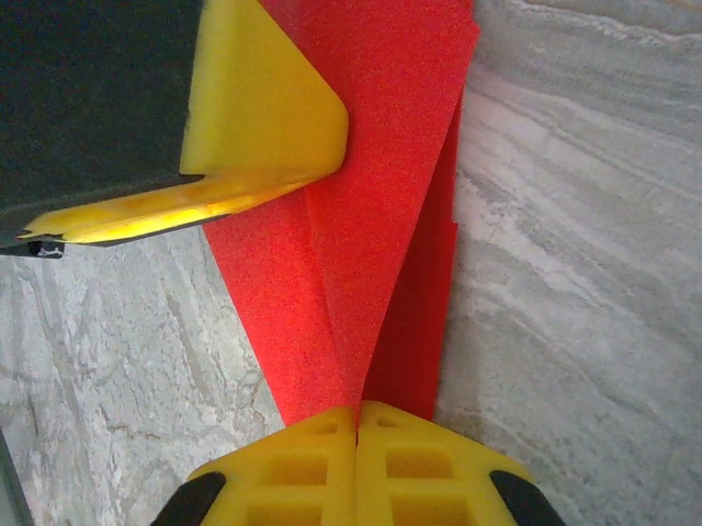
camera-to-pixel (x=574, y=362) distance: 76 mm
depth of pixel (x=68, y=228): 83 mm
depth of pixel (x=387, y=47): 101 mm
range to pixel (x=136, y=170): 66 mm
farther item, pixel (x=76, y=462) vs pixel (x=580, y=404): pixel (x=76, y=462)
